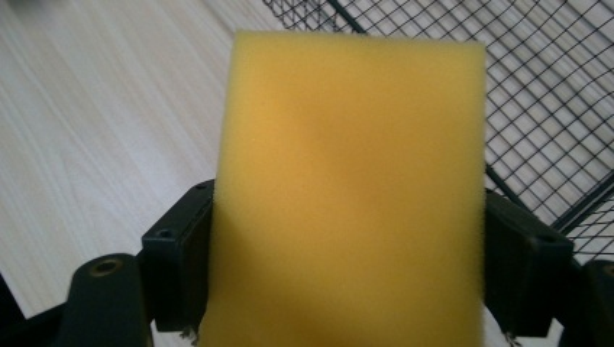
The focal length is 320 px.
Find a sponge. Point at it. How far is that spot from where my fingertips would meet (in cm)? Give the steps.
Where the fingertips would meet: at (331, 191), depth ≈ 11.2 cm
Sponge: at (348, 194), depth ≈ 7.4 cm
Ahead = object depth − fingertip depth = 7.4 − 11.2 = -3.8 cm
Right of the fingertips ≈ 0.1 cm
Down from the fingertips ≈ -0.2 cm
Straight-line distance = √(ahead² + right² + down²) = √((-3.8)² + 0.1² + (-0.2)²) = 3.8 cm
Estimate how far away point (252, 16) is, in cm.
23.8
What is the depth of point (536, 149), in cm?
21.0
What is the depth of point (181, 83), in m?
0.228
